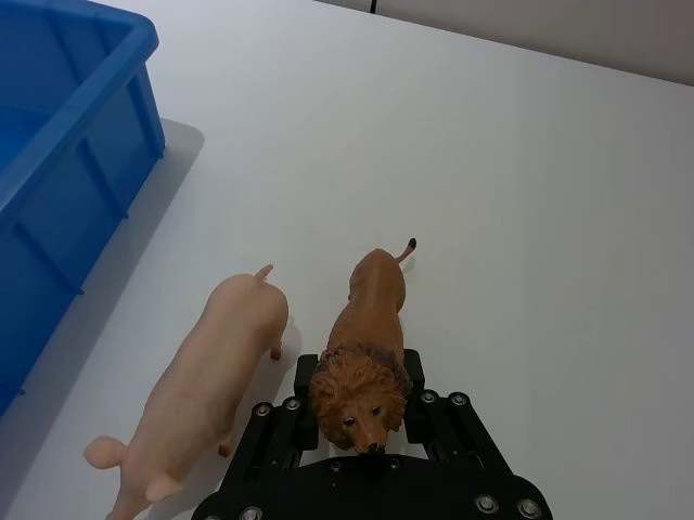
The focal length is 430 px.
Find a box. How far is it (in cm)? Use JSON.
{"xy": [108, 151], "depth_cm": 20.0}
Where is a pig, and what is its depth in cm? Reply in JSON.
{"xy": [211, 379], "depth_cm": 14.4}
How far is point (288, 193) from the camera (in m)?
0.25
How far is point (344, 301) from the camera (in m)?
0.22
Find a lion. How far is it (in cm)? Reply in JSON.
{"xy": [367, 326], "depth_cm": 15.4}
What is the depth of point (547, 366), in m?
0.21
